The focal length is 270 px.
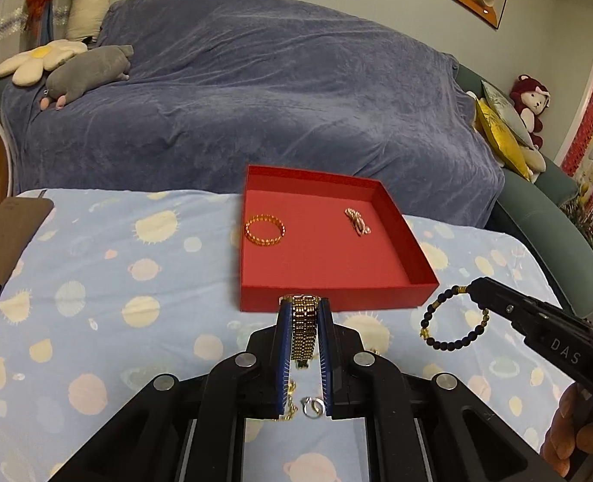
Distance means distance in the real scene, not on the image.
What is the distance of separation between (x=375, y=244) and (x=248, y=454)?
0.339 meters

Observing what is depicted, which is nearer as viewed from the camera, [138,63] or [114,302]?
[114,302]

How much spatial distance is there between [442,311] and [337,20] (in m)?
1.398

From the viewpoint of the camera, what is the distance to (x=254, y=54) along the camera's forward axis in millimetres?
922

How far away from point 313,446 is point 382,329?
160 millimetres

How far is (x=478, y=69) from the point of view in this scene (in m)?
1.274

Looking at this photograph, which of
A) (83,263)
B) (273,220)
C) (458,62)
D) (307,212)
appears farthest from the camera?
(458,62)

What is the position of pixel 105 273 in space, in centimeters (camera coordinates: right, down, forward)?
(-23.4, 3.9, 26.4)

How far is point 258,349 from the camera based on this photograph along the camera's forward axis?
83 millimetres

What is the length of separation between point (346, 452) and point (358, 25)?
1601mm

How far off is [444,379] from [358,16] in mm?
1676

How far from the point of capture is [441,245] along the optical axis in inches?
17.93

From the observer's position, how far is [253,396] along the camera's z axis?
62 millimetres

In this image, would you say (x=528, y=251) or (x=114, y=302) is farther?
(x=528, y=251)

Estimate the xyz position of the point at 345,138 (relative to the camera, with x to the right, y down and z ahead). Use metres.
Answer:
(0.158, -0.334, 0.813)

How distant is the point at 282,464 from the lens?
0.564 feet

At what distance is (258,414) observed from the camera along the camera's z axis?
61 mm

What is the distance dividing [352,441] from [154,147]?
34.07 inches

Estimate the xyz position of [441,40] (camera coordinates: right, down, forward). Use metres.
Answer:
(0.916, -1.293, 1.161)

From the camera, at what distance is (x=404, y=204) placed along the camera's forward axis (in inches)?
36.65

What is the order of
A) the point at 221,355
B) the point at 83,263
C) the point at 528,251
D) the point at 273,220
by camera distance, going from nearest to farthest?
the point at 221,355 → the point at 83,263 → the point at 273,220 → the point at 528,251

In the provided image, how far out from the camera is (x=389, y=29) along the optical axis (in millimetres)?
1085

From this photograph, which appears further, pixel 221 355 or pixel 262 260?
pixel 262 260
